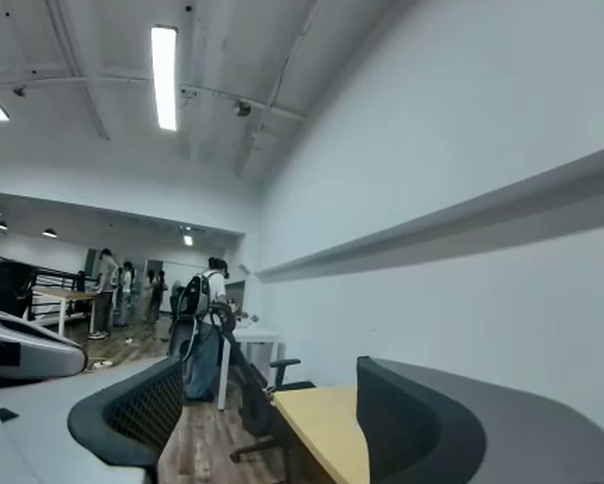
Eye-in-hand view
Q: is the spot at (450, 251) closer than 0.5 meters to the camera
(yes/no)
A: No
Q: Could you estimate how far the table seen at (335, 439) is from the camera (metres)? Digits only.
A: 0.47
